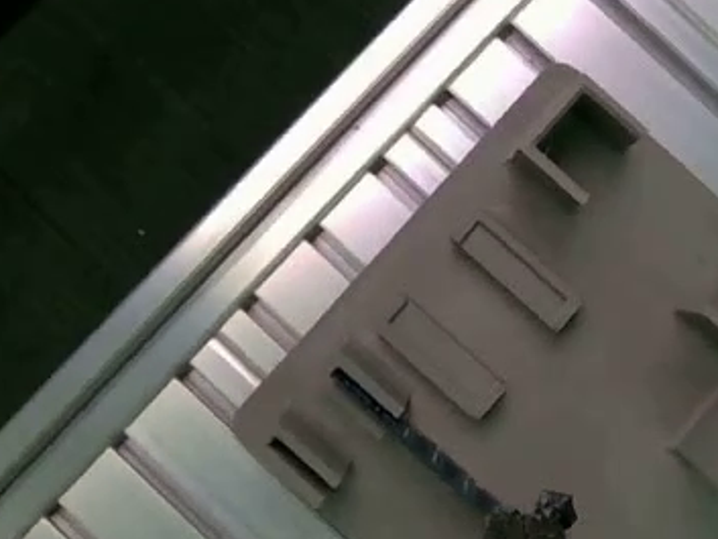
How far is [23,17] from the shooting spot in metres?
1.249

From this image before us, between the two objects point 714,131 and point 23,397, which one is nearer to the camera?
point 714,131

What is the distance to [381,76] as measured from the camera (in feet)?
1.122

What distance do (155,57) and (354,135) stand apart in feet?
3.150

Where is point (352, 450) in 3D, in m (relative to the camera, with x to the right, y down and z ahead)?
(-0.002, 0.074, 0.340)

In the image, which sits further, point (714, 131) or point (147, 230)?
point (147, 230)

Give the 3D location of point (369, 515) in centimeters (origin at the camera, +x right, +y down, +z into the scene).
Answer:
(0.5, 10.1, 34.1)

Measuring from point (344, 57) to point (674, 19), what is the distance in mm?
896

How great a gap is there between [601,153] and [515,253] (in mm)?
57

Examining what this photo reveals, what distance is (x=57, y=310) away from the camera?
48.93 inches

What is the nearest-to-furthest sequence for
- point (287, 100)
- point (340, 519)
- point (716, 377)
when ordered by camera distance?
point (716, 377), point (340, 519), point (287, 100)

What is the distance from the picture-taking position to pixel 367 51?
13.50 inches

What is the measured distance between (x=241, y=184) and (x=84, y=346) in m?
0.095

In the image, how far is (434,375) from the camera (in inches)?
12.76

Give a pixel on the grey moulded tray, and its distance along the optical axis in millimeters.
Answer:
(637, 263), 323 millimeters

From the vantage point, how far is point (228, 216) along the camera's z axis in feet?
1.152

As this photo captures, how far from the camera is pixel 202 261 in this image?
13.92 inches

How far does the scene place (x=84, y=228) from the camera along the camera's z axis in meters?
1.237
